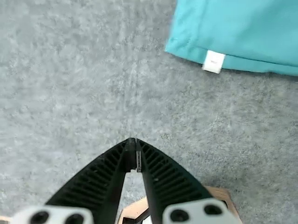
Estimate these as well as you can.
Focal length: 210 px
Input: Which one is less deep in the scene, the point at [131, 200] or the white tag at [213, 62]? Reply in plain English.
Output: In this photo, of the point at [131, 200] and the white tag at [213, 62], the one closer to the camera is the white tag at [213, 62].
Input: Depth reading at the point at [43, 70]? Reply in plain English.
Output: The point at [43, 70] appears at a camera distance of 197 mm.
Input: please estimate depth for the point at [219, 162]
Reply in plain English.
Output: The z-distance from the camera to the point at [219, 162] is 221 mm.
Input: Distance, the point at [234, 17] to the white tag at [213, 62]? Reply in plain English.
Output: The white tag at [213, 62] lies at a distance from the point at [234, 17] of about 39 mm.
